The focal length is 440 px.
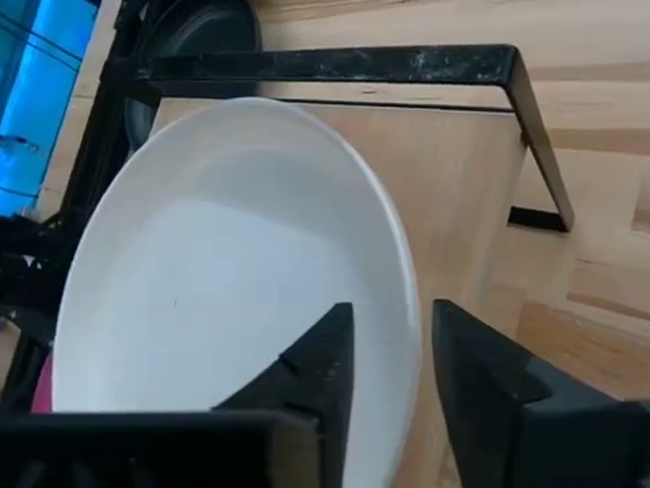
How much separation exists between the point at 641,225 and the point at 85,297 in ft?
0.958

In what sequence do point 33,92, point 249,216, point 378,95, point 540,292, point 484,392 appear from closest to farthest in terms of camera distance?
point 484,392
point 378,95
point 249,216
point 540,292
point 33,92

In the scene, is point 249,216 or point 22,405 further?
point 22,405

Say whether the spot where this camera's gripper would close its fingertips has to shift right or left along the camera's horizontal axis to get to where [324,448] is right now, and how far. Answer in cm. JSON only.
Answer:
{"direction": "left", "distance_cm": 1.8}

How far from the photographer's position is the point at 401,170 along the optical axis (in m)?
0.154

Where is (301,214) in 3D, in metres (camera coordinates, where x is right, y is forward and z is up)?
(-0.009, 0.171, 0.011)

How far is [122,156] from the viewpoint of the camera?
1.725 feet

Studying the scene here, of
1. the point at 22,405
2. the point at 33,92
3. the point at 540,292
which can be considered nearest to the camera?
the point at 540,292

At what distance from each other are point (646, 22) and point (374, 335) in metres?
0.259

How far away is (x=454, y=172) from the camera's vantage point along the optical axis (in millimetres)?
143

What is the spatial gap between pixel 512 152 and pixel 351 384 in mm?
88

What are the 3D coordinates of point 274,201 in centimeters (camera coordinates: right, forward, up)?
(-2.0, 18.1, 1.7)

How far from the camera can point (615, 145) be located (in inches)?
9.64

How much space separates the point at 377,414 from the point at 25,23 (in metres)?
3.352

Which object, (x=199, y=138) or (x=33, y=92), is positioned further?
(x=33, y=92)

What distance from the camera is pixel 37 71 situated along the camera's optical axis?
2659 mm

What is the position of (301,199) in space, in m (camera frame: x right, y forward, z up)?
(-0.009, 0.170, 0.017)

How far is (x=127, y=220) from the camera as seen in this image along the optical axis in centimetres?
22.0

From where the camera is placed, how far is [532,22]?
286 mm

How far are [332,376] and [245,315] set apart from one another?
0.382ft

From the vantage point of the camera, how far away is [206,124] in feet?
0.623

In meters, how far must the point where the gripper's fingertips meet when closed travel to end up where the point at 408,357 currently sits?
0.017

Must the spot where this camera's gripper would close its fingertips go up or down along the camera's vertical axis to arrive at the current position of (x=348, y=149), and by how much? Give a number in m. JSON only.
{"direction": "up", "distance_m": 0.049}

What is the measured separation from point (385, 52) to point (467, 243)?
0.204 feet

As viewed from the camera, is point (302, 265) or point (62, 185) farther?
point (62, 185)

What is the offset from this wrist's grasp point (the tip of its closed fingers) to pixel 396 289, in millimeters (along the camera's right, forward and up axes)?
(4, 23, 5)

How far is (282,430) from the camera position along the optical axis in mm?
40
